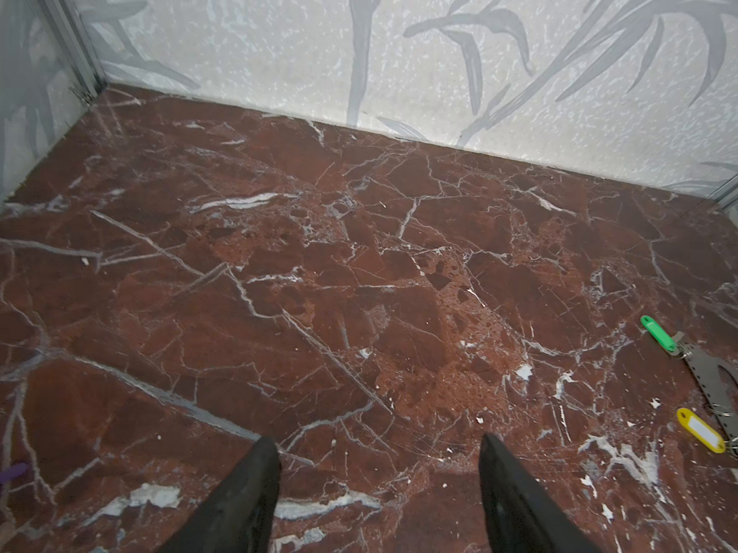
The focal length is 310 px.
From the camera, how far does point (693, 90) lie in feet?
1.649

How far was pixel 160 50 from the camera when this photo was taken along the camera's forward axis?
1.519ft

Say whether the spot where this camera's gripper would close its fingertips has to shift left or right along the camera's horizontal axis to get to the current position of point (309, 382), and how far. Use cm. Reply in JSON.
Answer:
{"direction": "left", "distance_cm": 5.6}

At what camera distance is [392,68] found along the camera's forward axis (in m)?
0.480

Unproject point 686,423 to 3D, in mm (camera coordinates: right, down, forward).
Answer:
(347, 150, 329)

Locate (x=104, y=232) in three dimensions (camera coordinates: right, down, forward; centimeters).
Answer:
(-27.2, -4.3, 32.8)

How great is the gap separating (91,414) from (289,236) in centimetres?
22.3

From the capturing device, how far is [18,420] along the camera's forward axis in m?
0.234

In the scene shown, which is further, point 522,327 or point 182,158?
point 182,158

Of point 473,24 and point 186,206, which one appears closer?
point 186,206

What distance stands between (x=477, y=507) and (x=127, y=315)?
34.1 centimetres

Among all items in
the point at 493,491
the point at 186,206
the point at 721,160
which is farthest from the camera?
the point at 721,160

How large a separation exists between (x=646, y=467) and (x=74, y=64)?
83.8 centimetres

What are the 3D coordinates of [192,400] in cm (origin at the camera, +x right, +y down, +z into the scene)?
(-14.5, 9.5, 26.0)

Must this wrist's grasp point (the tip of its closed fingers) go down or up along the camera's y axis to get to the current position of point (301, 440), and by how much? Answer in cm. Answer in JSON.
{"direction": "down", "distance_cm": 7.6}

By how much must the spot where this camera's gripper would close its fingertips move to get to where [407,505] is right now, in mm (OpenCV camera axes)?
(29, 120, 152)

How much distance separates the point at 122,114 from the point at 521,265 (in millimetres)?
569

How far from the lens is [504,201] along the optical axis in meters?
0.483

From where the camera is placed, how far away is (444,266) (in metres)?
0.389

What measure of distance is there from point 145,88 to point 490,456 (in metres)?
0.645

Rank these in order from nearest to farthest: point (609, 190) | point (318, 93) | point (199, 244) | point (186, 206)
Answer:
point (199, 244) < point (186, 206) < point (318, 93) < point (609, 190)

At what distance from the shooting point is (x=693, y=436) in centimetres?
32.4

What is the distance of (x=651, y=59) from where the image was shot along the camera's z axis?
0.469m

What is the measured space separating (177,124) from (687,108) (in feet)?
2.721

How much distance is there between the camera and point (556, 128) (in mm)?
553

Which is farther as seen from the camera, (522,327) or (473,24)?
(473,24)

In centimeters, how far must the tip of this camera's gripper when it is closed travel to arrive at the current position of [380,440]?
19.3
